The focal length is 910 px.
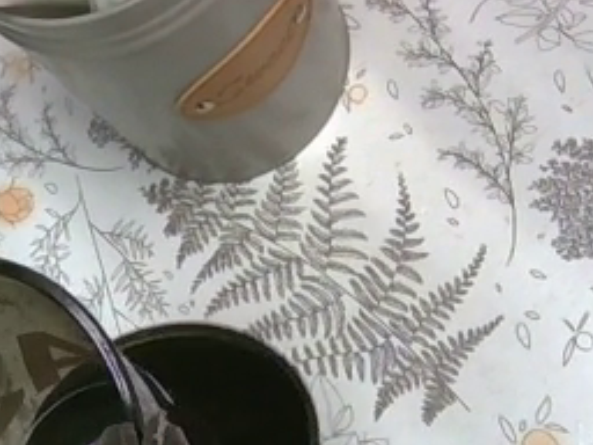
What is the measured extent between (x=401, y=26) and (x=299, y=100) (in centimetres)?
6.8

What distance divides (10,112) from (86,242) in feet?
0.25

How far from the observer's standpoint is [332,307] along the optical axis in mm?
371

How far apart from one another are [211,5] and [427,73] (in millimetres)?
146

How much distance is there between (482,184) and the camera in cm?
37.1

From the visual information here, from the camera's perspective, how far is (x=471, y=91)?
1.249 ft

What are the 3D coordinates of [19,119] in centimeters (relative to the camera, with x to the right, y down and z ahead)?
(-13.0, -4.9, 42.0)

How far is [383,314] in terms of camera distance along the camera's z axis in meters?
0.37

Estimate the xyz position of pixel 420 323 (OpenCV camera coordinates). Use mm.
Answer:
(47, 40, 363)

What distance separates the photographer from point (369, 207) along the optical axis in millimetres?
378

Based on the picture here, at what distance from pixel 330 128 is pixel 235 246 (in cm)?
6.2

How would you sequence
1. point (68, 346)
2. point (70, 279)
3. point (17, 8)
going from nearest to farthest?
1. point (68, 346)
2. point (17, 8)
3. point (70, 279)

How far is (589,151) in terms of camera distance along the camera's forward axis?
366 mm

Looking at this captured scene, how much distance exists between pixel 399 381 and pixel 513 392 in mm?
42

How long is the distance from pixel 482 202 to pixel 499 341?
54mm

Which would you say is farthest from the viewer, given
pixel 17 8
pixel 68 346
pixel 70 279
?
pixel 70 279

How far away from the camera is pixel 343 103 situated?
390 millimetres

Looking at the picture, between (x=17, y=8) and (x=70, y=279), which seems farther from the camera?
(x=70, y=279)

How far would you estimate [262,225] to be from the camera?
1.262 ft

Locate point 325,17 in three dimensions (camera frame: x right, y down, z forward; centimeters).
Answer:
(0.9, -7.2, 34.2)

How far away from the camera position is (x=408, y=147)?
0.38 metres

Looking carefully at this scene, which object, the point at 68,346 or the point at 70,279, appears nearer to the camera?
the point at 68,346

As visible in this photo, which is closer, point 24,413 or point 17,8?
point 24,413
